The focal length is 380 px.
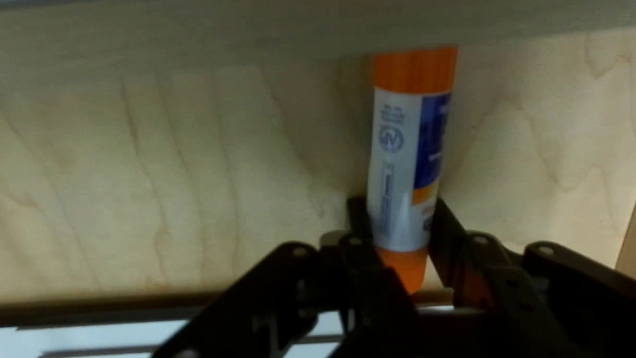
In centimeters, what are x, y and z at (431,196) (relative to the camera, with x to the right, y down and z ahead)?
(4.2, 0.6, 13.9)

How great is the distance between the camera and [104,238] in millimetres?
171

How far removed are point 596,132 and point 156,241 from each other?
0.184m

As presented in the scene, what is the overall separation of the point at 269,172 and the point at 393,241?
0.056 metres

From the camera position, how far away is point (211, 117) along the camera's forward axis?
0.474 feet

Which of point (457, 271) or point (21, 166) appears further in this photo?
point (21, 166)

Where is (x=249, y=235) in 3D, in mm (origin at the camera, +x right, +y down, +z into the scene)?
(-30, 25, 169)

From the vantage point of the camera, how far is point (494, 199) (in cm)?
15.6

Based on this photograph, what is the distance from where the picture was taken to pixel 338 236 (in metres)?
0.155

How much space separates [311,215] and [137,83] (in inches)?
3.29

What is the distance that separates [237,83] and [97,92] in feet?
0.170

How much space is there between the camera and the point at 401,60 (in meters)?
0.118

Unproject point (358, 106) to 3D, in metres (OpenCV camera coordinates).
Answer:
(0.015, -0.027, 0.142)

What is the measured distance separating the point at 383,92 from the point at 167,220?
0.106 metres

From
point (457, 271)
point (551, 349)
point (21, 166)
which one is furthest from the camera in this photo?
point (21, 166)

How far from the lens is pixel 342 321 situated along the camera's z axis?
4.78 inches

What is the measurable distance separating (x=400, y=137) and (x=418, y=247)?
0.149 ft

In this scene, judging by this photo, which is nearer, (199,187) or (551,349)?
(551,349)

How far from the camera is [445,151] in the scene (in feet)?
0.492

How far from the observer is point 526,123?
0.141m

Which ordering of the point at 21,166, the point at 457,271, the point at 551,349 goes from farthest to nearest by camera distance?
the point at 21,166 → the point at 457,271 → the point at 551,349

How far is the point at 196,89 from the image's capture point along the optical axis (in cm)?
14.0

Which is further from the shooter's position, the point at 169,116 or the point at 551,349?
the point at 169,116
